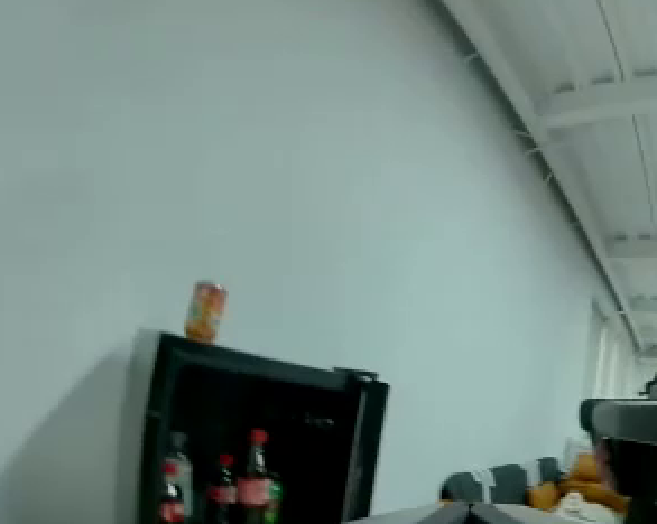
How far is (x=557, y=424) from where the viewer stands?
6.694 feet

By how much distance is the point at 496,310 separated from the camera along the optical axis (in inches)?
64.90

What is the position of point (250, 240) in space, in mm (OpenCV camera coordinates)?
(-211, -59, 976)

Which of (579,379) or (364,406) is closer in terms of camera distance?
(364,406)

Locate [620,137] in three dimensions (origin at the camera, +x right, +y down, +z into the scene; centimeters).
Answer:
(181.7, -97.2, 171.2)

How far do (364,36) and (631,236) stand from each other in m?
3.02

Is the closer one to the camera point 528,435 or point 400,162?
point 400,162

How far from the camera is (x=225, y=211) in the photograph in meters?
0.95

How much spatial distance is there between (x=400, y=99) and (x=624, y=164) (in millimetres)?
1854

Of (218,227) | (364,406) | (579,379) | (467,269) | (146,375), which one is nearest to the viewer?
(364,406)

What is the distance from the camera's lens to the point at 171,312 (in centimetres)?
84.0

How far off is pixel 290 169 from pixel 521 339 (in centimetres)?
162.6

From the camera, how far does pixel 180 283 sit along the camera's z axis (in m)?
0.86

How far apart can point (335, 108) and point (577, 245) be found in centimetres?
256.7

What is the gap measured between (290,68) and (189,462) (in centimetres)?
110.0

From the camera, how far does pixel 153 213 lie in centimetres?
84.4

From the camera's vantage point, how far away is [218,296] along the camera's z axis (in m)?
0.68

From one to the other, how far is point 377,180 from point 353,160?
12.2 cm

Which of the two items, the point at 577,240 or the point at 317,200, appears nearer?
the point at 317,200

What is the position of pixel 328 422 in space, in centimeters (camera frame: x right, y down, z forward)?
(-1.4, 30.6, 62.4)

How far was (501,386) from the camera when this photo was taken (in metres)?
1.61

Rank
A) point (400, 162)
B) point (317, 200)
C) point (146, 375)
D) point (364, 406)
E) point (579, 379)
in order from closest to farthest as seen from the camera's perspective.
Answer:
1. point (364, 406)
2. point (146, 375)
3. point (317, 200)
4. point (400, 162)
5. point (579, 379)

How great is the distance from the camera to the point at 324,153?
1.14 metres
